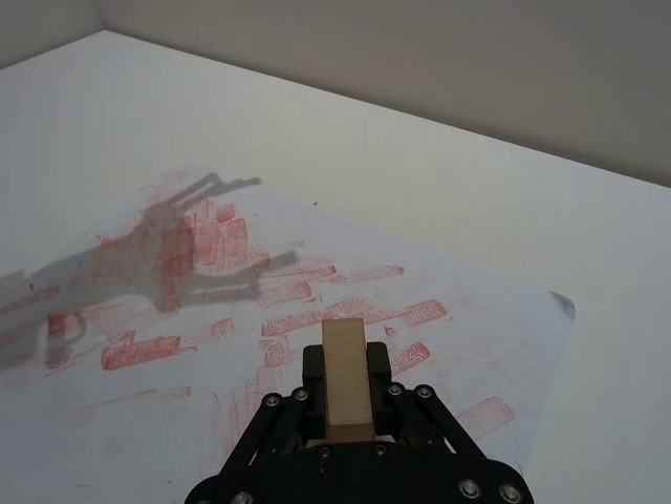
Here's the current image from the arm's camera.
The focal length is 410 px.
### depth of the stamp at x=344, y=379
Answer in centimeters. Leave out the unit.
16.0

### Which of the point at x=391, y=467 and the point at x=190, y=35 is the camera farther from?
point at x=190, y=35

### camera to the point at x=467, y=148 longer than camera to the point at x=195, y=365?
yes

### what is distance between the point at x=430, y=112 and the stamp at x=344, y=379
Answer in centimeters. Leave out the unit.
26.6

### I'd like to know the distance between the point at x=190, y=35 and the point at x=326, y=114. Answer in centimeters. Leave out the unit.
26.2

### What's the as-the-crow-flies distance from the point at x=391, y=467 to the point at x=263, y=286 (centimeters)? Leave out the unit.
14.8

### Give the depth of the point at x=430, y=112 relative to the camera. Answer in centimeters. Leave out the unit.
35.1

### I'm checking: the point at x=326, y=114 further than 70 cm from the camera?
no

